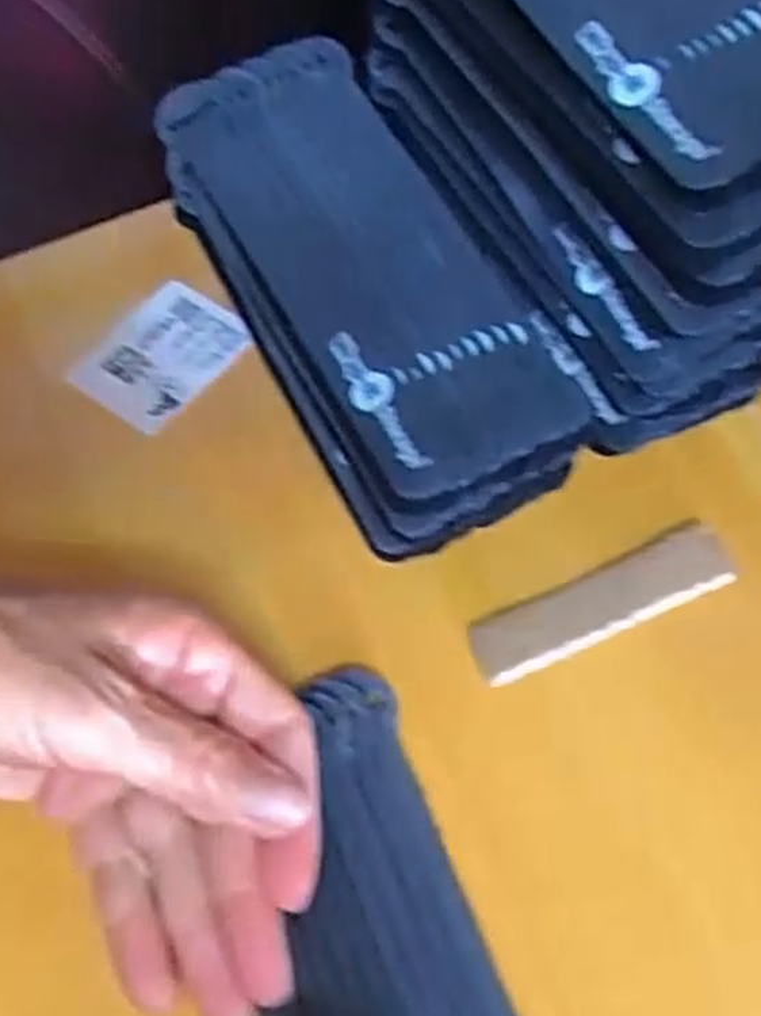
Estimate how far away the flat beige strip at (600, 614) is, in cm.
31.6
